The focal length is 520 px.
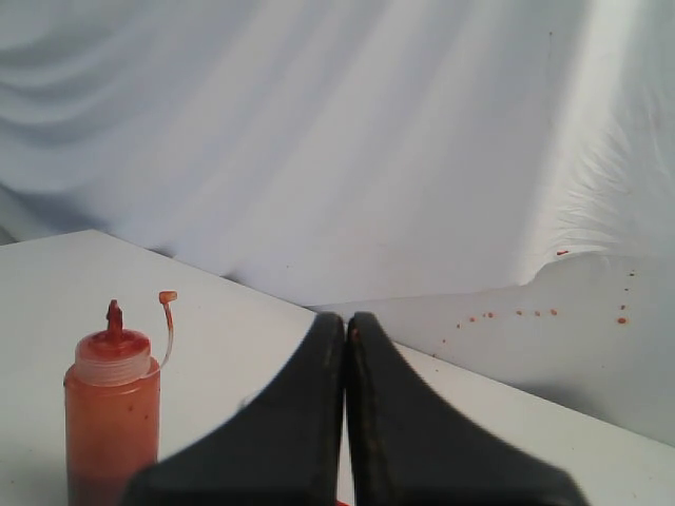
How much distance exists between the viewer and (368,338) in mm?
101

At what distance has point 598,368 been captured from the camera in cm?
69.6

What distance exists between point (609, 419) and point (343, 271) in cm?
42.8

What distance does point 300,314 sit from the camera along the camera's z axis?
0.893m

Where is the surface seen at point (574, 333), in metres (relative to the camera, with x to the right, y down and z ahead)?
(0.318, 0.136, 0.702)

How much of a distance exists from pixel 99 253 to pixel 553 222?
33.34 inches

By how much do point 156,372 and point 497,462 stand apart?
406 mm

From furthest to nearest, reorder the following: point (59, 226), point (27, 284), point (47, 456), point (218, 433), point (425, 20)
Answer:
point (59, 226) > point (27, 284) > point (425, 20) > point (47, 456) > point (218, 433)

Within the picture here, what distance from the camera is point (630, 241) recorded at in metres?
0.640

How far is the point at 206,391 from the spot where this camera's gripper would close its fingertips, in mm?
576

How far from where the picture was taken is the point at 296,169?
863 mm

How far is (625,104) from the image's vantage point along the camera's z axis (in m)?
0.608

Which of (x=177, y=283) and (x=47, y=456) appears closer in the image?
(x=47, y=456)

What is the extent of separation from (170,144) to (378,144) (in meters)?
0.444

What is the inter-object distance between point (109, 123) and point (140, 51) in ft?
0.587

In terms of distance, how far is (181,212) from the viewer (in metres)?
1.027

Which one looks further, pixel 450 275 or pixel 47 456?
pixel 450 275

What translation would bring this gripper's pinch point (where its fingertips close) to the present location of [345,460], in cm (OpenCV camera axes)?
(0.8, 21.0, 43.9)

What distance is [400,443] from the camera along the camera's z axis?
0.064m

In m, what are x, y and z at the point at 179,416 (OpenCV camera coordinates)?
(-0.179, 0.210, 0.595)

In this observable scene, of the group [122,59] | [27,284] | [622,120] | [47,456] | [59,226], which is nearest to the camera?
[47,456]

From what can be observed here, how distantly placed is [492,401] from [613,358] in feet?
0.542

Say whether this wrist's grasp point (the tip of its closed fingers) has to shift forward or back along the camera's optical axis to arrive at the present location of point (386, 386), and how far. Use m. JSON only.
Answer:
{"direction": "back", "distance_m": 0.037}

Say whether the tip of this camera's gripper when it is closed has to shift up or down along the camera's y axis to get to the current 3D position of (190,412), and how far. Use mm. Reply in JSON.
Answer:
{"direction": "down", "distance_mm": 175}

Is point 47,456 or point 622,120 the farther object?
point 622,120

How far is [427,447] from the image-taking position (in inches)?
2.50

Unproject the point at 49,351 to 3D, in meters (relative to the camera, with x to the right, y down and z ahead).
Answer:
(-0.378, 0.157, 0.690)
